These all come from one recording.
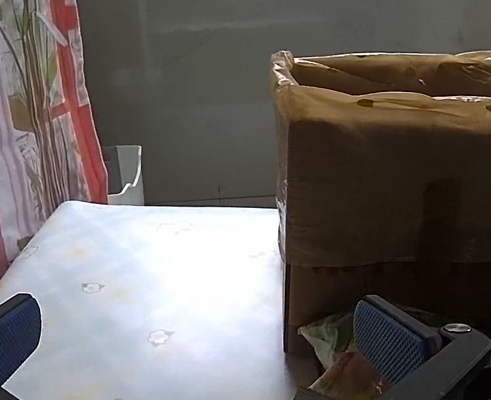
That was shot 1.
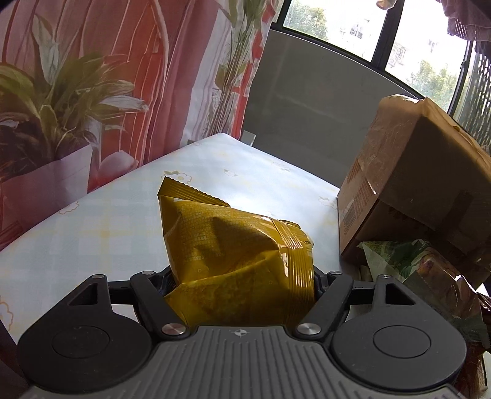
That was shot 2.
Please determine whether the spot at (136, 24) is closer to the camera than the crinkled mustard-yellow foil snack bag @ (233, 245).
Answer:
no
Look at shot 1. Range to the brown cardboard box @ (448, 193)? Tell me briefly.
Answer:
It's about 332 millimetres away.
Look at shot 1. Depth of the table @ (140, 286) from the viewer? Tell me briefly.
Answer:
The table @ (140, 286) sits about 511 millimetres away.
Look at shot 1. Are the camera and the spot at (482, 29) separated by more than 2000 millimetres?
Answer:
no
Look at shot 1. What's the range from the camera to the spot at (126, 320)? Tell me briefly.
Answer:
Somewhere near 460 millimetres.
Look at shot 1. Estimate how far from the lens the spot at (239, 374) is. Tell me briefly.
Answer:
The spot at (239, 374) sits about 399 millimetres away.
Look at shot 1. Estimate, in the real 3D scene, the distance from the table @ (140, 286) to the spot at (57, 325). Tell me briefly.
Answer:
Around 100 millimetres.
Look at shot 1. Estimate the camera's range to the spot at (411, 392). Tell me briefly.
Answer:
Around 77 millimetres.
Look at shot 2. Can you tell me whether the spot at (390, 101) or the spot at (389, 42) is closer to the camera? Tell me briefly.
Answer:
The spot at (390, 101), it seems.
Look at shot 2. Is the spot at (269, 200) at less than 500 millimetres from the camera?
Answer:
yes
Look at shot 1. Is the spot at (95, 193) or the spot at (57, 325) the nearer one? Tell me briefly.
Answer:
Closer: the spot at (57, 325)
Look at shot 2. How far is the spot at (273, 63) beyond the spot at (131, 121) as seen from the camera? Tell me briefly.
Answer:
Approximately 908 millimetres.
